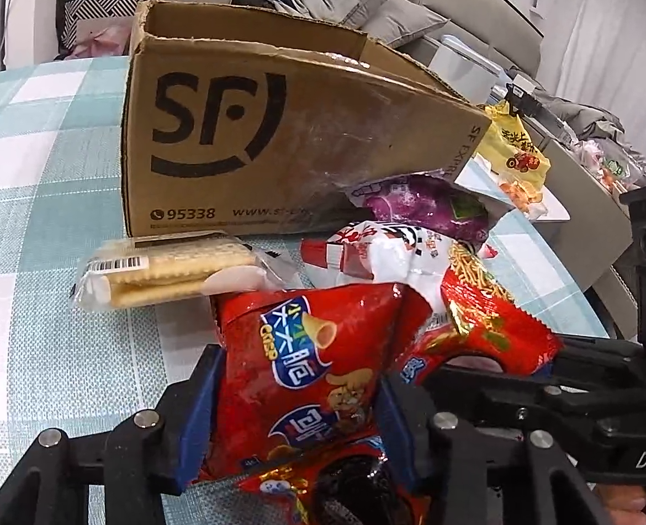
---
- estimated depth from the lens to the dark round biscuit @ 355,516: 9 centimetres
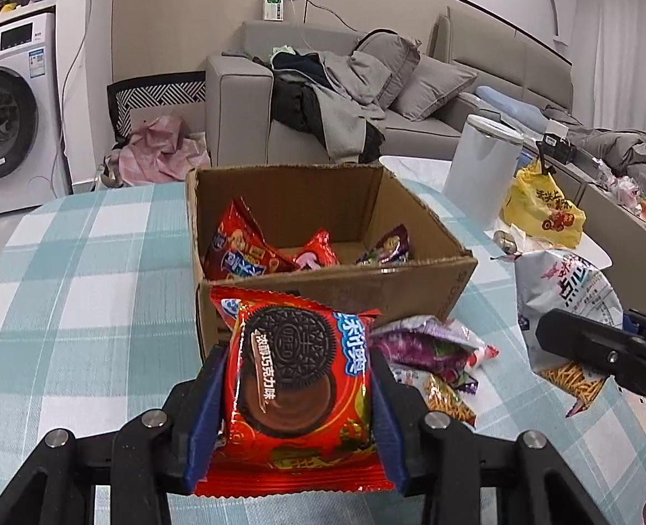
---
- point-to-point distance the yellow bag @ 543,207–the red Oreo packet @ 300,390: 85 centimetres
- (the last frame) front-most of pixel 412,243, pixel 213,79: Pixel 412,243
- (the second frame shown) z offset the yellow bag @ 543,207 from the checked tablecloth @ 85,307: 44 centimetres
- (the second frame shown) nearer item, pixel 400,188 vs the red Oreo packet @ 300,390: The red Oreo packet @ 300,390
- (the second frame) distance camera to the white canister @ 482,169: 64 centimetres
